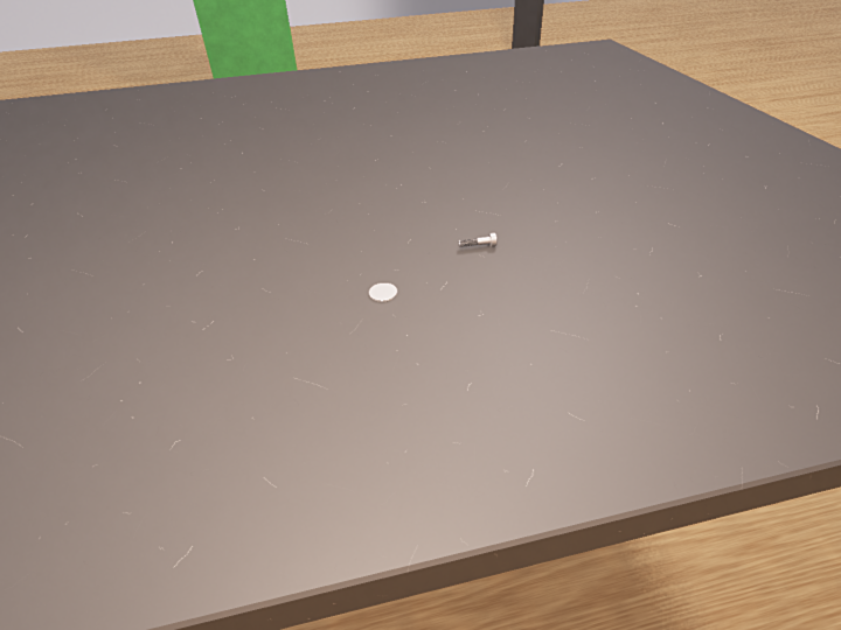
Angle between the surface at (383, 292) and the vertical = 90 deg
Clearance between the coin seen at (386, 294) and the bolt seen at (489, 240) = 7.2 centimeters
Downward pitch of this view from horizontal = 40 deg
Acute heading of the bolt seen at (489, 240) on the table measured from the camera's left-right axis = 10 deg
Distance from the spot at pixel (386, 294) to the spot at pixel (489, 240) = 10.6 centimeters
